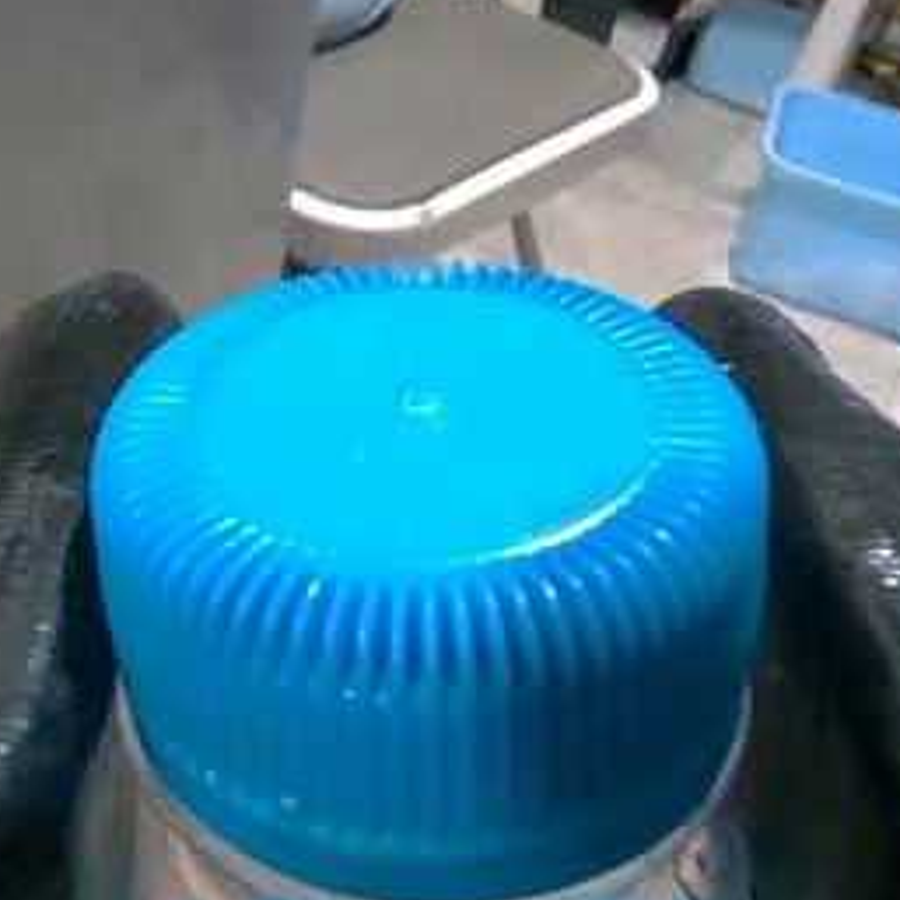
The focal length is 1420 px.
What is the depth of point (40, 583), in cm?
6.3
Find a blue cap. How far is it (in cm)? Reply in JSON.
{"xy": [432, 523], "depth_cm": 6.1}
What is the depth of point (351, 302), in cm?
7.8
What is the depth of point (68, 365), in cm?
7.9
